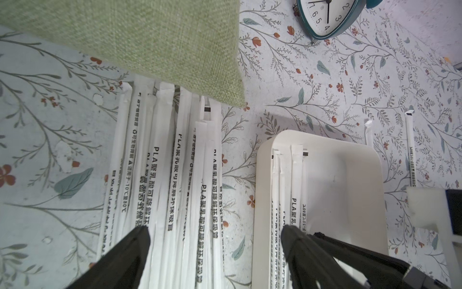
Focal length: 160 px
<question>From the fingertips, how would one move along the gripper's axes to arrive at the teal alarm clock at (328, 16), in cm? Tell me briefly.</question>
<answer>It's 15.8 cm right, 13.6 cm up and 22.5 cm forward.</answer>
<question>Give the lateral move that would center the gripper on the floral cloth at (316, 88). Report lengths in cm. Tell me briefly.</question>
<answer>It comes to 15.3 cm right.</answer>
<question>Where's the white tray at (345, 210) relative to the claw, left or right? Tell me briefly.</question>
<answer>Right, I think.</answer>
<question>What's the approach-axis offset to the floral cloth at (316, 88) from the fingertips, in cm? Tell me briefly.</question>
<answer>20.1 cm forward.</answer>
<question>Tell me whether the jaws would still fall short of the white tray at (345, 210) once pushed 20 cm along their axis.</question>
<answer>no</answer>
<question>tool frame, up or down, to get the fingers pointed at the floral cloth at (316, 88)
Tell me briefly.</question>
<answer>The gripper should go up.</answer>
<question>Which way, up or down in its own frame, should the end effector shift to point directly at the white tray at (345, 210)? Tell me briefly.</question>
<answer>The gripper should go down.</answer>
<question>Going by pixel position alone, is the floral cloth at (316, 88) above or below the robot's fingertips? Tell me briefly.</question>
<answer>In the frame, the floral cloth at (316, 88) is above the robot's fingertips.</answer>
